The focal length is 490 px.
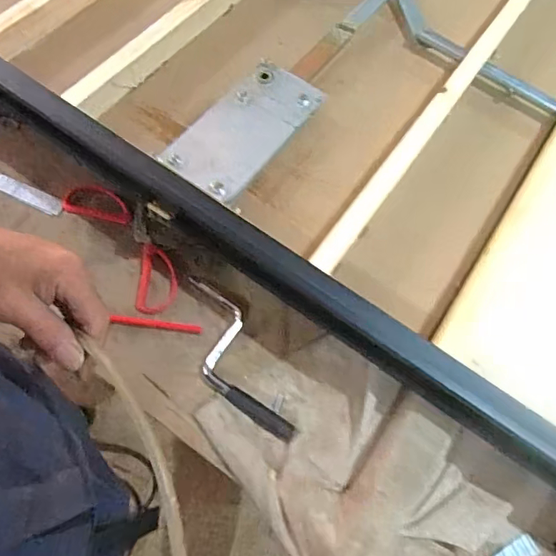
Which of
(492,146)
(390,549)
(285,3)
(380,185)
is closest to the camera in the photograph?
(390,549)

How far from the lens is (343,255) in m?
0.57

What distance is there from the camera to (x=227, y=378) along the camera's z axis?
595 mm

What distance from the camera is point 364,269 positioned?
589 millimetres

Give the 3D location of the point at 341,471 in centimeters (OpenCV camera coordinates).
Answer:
(6.9, 20.8, 53.1)

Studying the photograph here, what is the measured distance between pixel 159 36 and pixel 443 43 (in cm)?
41.6

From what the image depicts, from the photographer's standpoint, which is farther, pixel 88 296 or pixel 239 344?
pixel 239 344

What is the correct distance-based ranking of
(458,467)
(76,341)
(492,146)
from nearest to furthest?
(76,341), (458,467), (492,146)

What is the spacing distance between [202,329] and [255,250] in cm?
14.8

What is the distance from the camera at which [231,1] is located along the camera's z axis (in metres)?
0.73

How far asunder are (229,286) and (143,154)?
0.664 feet

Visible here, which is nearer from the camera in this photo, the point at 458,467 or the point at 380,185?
the point at 458,467

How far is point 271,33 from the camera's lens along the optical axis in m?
0.71

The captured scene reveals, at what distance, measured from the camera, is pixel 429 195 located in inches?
25.30

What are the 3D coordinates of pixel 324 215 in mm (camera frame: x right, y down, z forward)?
(59, -78, 609)

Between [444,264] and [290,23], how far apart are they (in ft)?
1.40

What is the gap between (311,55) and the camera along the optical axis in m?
0.70

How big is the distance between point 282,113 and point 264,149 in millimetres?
67

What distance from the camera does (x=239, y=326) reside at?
0.62 m

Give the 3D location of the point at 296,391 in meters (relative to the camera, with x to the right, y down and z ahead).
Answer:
(0.022, 0.136, 0.588)

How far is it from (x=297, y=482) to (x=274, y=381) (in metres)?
0.12

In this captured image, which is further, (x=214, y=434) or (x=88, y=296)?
(x=214, y=434)

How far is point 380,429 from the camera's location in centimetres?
53.6
